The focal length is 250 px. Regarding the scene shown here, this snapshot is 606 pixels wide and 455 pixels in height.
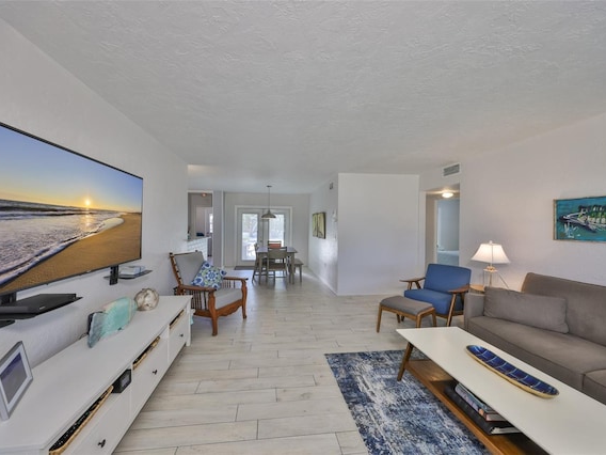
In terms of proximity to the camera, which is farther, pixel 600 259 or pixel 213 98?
pixel 600 259

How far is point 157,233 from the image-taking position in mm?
3004

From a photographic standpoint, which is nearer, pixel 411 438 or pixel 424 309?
pixel 411 438

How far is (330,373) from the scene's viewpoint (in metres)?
2.35

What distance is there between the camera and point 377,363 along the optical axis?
99.9 inches

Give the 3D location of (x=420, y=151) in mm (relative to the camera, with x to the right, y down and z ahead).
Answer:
(1610, -1047, 3492)

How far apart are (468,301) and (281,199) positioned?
6.25 meters

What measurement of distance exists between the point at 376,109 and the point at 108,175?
90.5 inches

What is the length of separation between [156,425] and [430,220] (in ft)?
19.5

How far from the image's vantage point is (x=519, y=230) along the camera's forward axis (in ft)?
10.2

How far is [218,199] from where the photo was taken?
305 inches

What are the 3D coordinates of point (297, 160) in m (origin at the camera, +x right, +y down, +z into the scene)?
(-0.10, -1.05, 3.96)

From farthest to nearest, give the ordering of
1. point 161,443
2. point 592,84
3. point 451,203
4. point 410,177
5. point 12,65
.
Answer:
point 451,203, point 410,177, point 592,84, point 161,443, point 12,65

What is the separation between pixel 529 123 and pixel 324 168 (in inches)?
105

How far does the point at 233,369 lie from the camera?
2.38 metres

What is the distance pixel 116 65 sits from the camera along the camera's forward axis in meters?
1.58

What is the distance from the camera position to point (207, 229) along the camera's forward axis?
10.1m

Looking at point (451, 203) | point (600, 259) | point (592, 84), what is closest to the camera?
point (592, 84)

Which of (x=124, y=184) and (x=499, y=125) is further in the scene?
(x=499, y=125)

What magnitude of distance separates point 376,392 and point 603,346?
1865 millimetres

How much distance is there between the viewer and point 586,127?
2.51 metres

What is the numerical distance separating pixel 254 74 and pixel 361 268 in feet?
13.3

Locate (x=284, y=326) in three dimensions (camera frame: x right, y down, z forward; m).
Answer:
(-0.26, 1.35, 3.41)
